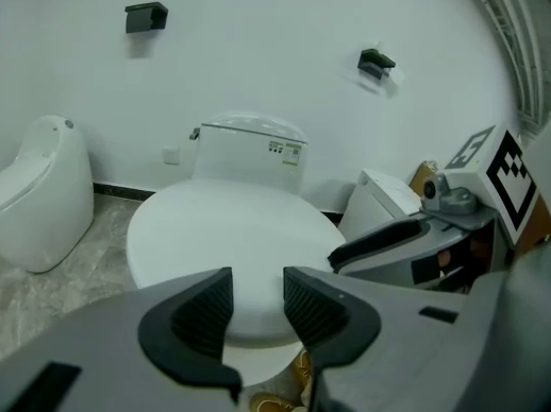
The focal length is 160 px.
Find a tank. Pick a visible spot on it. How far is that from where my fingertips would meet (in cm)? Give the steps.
Where the fingertips would meet: pixel (269, 264), depth: about 11.0 cm
Tank: pixel (244, 147), depth: about 51.7 cm
Ahead = object depth - fingertip depth = 51.7 - 11.0 = 40.7 cm
Right of the fingertips: about -5.6 cm
Down from the fingertips: about -19.9 cm
Total distance = sqrt(ahead^2 + right^2 + down^2) = sqrt(40.7^2 + (-5.6)^2 + (-19.9)^2) = 45.6 cm
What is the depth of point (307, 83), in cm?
68.4
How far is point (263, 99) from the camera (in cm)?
71.7
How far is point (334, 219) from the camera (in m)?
1.144
